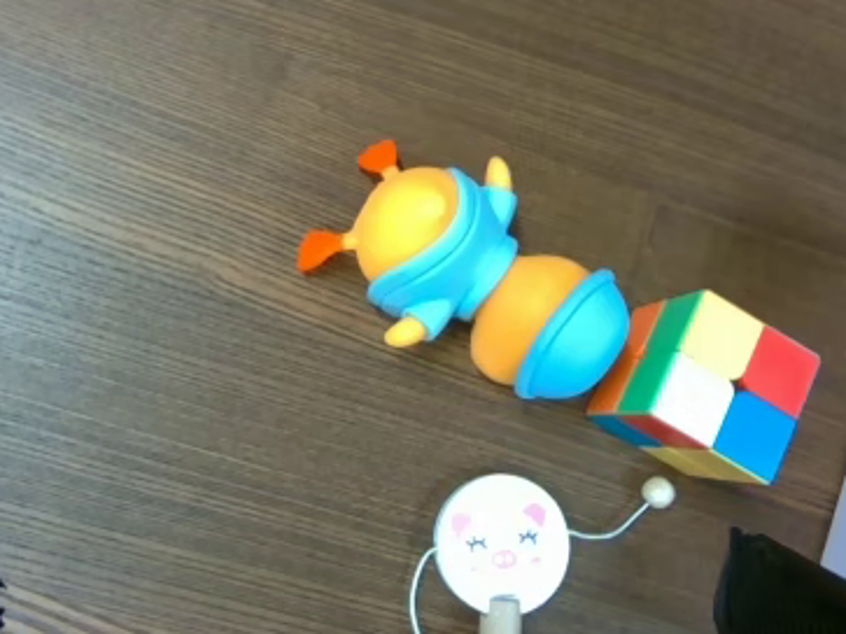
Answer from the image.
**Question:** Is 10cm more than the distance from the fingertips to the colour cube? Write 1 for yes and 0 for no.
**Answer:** 0

